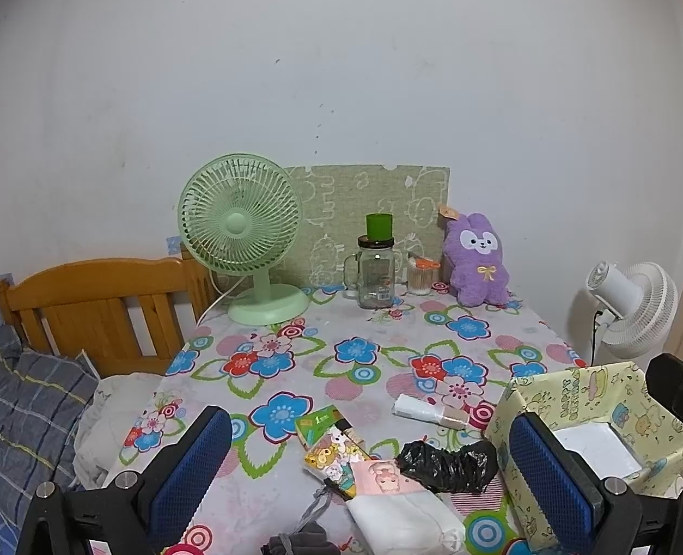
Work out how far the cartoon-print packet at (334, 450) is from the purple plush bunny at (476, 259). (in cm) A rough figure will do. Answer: 53 cm
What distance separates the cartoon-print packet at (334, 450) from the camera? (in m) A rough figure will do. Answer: 0.30 m
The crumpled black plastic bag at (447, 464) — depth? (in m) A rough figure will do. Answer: 0.28 m
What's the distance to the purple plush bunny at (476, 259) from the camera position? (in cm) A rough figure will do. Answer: 68 cm
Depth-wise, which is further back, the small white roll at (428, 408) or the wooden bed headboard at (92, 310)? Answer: the wooden bed headboard
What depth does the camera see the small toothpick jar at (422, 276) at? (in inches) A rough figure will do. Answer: 29 in
